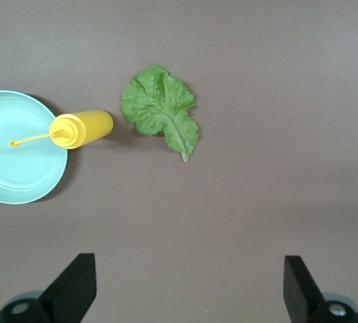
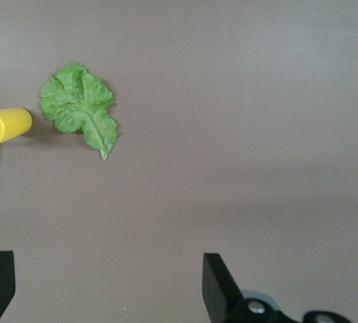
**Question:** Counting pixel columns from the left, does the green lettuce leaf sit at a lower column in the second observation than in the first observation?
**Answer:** Yes

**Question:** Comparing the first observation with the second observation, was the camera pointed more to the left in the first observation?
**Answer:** Yes

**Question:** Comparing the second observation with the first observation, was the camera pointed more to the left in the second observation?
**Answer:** No

